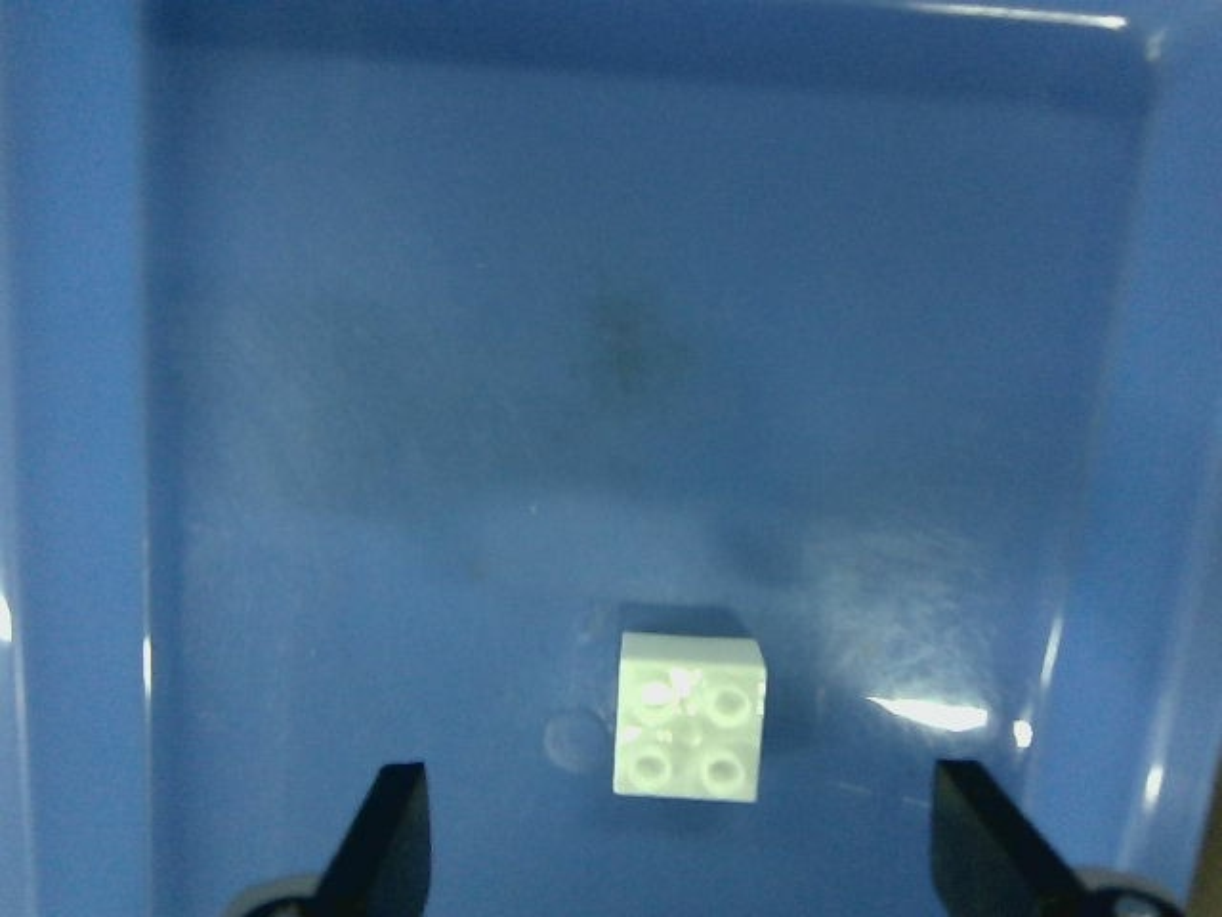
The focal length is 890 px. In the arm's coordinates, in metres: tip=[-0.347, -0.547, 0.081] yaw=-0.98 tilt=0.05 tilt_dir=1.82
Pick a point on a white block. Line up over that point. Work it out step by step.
White block: at (690, 717)
Where the gripper would land: (680, 667)
Gap right in the picture ≈ 0.002 m
Gap up in the picture ≈ -0.012 m
Picture right, in the arm's axes = (cos(yaw), sin(yaw)) = (cos(-0.98), sin(-0.98)) = (0.557, -0.830)
Picture up, in the arm's axes = (-sin(yaw), cos(yaw)) = (0.830, 0.557)
Move = gap right · picture right + gap up · picture up = 0.002 · (0.557, -0.830) + (-0.012) · (0.830, 0.557) = (-0.009, -0.008) m
New position = tip + move = (-0.347, -0.547) + (-0.009, -0.008) = (-0.356, -0.555) m
Length of the move = √((-0.009)² + (-0.008)²) = 0.012 m
Already lined up (within 0.02 m)? 0.012 < 0.02, so yes
